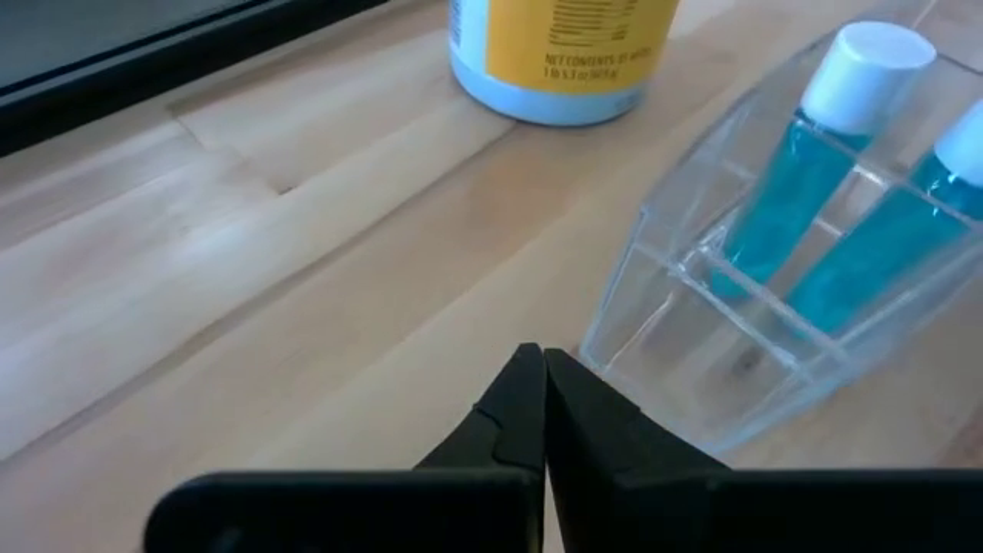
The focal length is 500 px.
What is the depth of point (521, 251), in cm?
19.9
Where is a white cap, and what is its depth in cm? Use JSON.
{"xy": [879, 54], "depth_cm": 12.2}
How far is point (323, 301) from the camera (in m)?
0.179
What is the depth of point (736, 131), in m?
0.247
